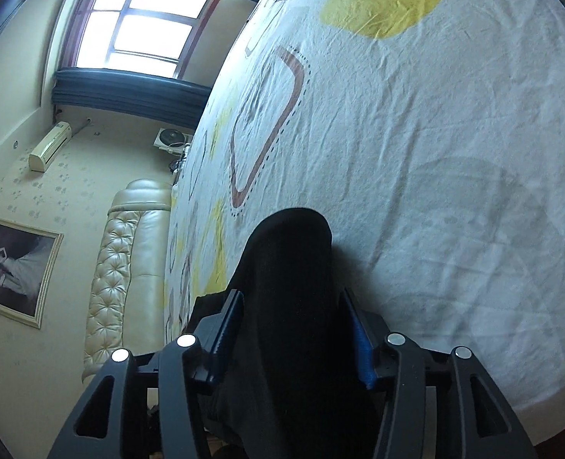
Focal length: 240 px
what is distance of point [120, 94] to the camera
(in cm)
210.9
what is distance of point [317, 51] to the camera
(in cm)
20.4
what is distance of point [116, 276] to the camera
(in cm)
126.5
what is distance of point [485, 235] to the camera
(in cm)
6.4
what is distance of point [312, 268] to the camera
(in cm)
10.8
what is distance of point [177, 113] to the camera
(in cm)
260.8
